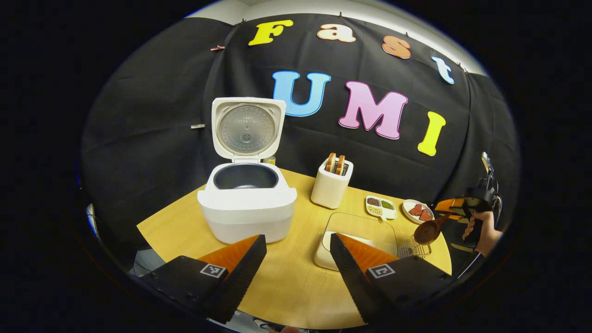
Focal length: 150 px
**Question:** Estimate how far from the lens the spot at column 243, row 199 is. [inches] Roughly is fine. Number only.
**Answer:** 11

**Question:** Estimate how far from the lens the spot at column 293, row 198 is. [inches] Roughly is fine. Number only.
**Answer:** 12

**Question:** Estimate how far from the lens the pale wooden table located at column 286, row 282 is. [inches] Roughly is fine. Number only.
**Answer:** 10

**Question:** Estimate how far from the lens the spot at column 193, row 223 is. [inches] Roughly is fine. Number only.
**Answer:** 14

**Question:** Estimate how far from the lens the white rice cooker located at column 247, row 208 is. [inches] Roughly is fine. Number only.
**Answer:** 10

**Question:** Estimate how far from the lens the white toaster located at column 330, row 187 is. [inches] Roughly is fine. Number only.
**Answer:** 20

